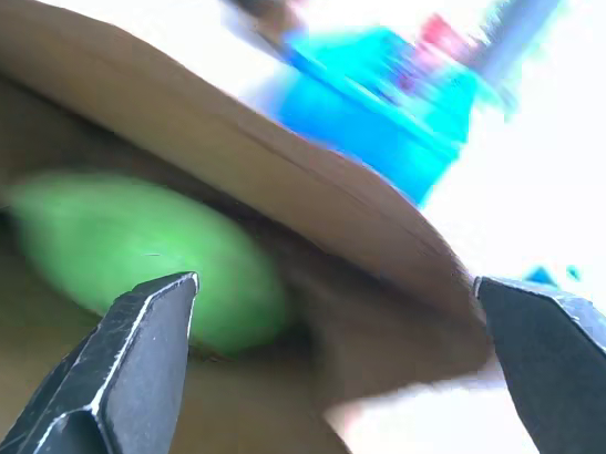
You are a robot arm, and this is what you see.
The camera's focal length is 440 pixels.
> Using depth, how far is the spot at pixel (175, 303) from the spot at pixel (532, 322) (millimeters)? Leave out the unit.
69
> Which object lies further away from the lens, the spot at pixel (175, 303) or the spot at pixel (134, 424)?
spot at pixel (175, 303)
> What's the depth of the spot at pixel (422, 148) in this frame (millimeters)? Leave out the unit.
346
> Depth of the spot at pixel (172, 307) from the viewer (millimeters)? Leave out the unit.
85
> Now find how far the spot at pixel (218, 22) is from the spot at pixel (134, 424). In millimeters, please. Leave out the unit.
601
